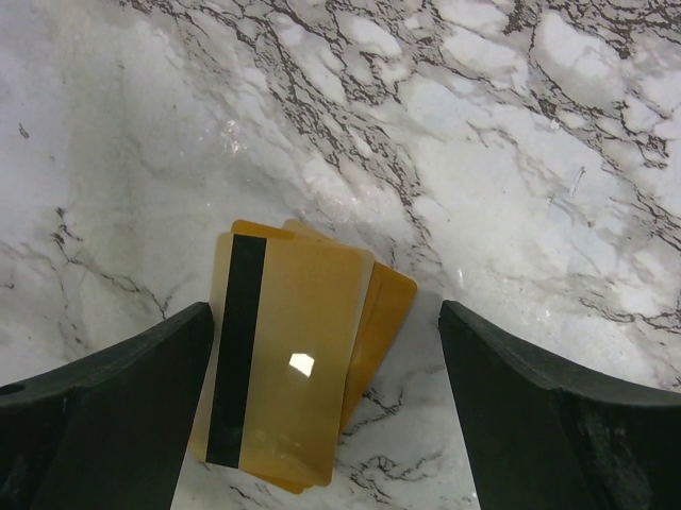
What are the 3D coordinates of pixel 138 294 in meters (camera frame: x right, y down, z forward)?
(-0.077, 0.014, 0.157)

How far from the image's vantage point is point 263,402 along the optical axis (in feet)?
0.472

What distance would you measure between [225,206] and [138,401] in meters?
0.080

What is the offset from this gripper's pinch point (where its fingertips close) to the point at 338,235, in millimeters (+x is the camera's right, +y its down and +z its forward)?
(4, -28, 5)

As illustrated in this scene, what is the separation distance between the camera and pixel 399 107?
5.98 inches

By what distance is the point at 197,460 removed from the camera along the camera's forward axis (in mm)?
159

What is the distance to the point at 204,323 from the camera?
14.0cm

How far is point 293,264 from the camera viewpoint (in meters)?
0.142

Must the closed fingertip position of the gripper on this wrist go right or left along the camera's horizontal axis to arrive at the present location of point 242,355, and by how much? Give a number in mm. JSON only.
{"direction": "left", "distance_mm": 29}

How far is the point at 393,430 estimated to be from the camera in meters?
0.156

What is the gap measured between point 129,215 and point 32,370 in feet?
0.235

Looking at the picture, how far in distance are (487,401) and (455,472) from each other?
0.069m

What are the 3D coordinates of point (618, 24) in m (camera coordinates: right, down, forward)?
(0.099, -0.084, 0.148)

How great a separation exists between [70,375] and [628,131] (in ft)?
0.608

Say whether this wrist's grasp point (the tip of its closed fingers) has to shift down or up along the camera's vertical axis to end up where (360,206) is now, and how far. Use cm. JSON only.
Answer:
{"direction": "up", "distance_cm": 3.8}

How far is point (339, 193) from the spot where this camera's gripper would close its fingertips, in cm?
4.3

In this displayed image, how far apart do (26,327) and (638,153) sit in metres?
0.239

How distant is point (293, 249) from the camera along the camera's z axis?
14.2 cm

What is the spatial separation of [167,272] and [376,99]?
101mm

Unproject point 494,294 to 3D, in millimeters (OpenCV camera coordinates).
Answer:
(55, 14, 153)

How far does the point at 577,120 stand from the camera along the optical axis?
150mm

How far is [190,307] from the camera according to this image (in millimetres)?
138
